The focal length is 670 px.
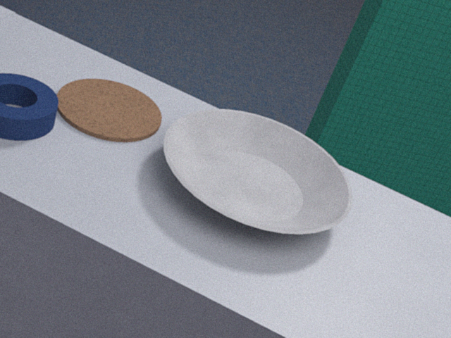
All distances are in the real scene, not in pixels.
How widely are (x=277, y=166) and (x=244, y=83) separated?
8.253 ft

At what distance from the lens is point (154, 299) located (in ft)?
1.43

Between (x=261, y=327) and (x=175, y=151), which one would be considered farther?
(x=175, y=151)

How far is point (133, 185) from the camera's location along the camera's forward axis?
48.7 cm

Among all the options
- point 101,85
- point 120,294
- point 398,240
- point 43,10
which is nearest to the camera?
point 120,294

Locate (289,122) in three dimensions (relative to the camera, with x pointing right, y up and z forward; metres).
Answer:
(0.276, 0.203, 2.880)

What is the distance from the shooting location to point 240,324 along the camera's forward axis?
1.381ft

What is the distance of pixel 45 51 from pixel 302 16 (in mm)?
3521

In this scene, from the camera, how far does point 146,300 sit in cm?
44.0

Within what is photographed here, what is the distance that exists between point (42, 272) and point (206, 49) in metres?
2.82

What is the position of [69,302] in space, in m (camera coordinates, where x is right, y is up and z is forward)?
(-0.110, -0.094, 0.467)

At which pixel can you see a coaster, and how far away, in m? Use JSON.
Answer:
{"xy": [108, 110], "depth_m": 0.549}

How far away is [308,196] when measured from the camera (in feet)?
1.75

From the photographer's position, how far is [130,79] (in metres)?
0.61

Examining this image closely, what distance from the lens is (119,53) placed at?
2.91m

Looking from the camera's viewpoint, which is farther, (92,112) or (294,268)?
(92,112)

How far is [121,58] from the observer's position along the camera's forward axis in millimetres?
2884

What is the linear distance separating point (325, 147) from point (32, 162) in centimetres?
143.0
